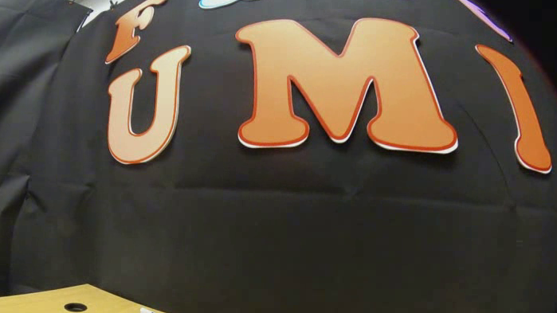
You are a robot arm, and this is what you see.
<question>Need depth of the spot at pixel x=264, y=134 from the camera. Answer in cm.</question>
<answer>42.7 centimeters</answer>
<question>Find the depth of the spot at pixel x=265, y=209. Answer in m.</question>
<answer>0.402 meters</answer>
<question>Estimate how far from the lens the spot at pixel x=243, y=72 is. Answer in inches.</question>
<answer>18.5 inches</answer>
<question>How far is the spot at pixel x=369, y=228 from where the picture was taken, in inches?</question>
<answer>13.8 inches</answer>
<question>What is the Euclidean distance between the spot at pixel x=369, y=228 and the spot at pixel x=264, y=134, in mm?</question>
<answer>234 millimeters</answer>
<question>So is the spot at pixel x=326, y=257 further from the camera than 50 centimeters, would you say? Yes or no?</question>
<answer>no</answer>
